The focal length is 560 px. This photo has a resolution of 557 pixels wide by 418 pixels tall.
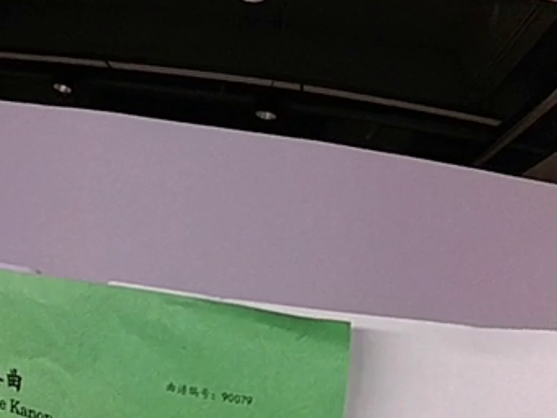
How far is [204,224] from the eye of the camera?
0.633m

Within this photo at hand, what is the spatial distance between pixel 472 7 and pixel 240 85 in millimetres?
1409

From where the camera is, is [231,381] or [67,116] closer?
[231,381]

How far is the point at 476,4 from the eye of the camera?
2457 millimetres

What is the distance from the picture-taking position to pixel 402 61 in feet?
10.293

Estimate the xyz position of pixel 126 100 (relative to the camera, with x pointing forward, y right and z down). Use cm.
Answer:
(354.1, -100.8, -70.7)

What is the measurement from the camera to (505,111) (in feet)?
10.252

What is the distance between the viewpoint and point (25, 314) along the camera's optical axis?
0.143 m

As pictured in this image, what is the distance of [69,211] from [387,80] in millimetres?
2737

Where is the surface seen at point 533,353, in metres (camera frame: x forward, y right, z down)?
(0.133, 0.067, 0.039)

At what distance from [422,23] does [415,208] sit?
2380mm

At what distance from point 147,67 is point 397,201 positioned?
111.92 inches

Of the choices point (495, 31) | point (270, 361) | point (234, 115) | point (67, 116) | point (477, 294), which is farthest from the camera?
point (234, 115)

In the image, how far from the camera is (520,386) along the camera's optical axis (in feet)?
0.430

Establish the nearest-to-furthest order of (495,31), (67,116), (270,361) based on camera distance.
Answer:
1. (270,361)
2. (67,116)
3. (495,31)

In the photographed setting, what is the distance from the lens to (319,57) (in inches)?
123.39

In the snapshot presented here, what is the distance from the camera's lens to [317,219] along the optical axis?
2.067 ft

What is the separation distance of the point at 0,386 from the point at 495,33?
2950 millimetres

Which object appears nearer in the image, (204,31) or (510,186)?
(510,186)

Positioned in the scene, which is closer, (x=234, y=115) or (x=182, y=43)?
(x=182, y=43)

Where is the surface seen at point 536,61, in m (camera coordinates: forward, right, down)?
(2.701, 1.376, -0.805)

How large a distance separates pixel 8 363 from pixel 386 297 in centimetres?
51.5

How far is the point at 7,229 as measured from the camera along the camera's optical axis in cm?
63.5
